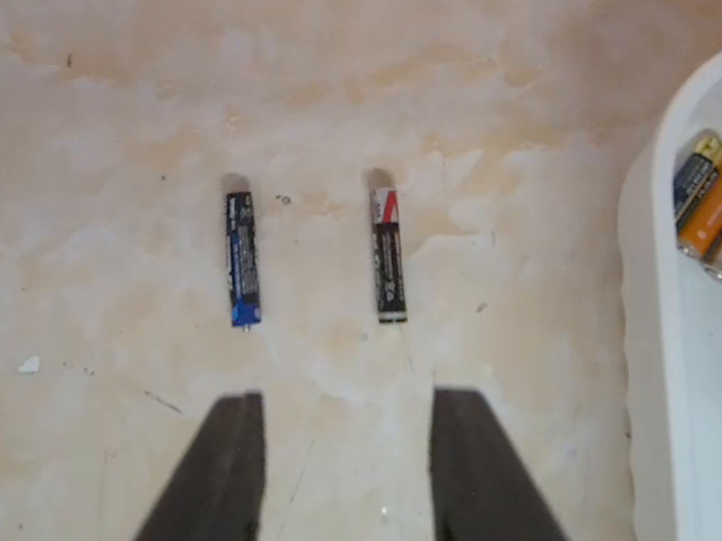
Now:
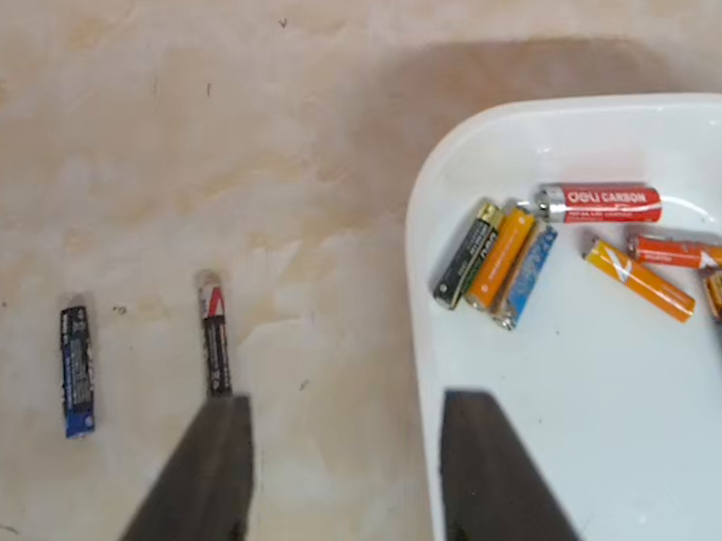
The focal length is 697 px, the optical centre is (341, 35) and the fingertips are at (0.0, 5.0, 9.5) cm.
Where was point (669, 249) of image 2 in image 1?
out of view
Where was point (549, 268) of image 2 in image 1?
out of view
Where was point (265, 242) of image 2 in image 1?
[443, 146]
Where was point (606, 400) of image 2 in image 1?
out of view
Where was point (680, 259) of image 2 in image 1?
out of view
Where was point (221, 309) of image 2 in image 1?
[395, 215]
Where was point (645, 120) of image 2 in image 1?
out of view
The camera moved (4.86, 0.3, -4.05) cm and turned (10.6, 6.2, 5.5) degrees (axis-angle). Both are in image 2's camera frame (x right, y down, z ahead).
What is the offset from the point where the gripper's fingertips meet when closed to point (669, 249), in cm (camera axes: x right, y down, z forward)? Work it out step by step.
Same point in image 1: out of view, so can't triangulate
Estimated depth ≈ 28.8 cm
Right of the camera ≈ 13.6 cm
Down from the camera ≈ 8.3 cm
From the fingertips = (right, down, depth) - fingertips = (13.6, 8.3, 28.8) - (0.0, 5.0, 9.5) = (13.6, 3.3, 19.3) cm
Would the fingertips close on that exact spot? no
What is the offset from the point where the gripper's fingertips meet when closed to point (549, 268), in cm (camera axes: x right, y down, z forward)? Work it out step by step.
Same point in image 1: out of view, so can't triangulate
Estimated depth ≈ 29.2 cm
Right of the camera ≈ 8.7 cm
Down from the camera ≈ 9.1 cm
From the fingertips = (right, down, depth) - fingertips = (8.7, 9.1, 29.2) - (0.0, 5.0, 9.5) = (8.7, 4.1, 19.7) cm
Would the fingertips close on that exact spot? no
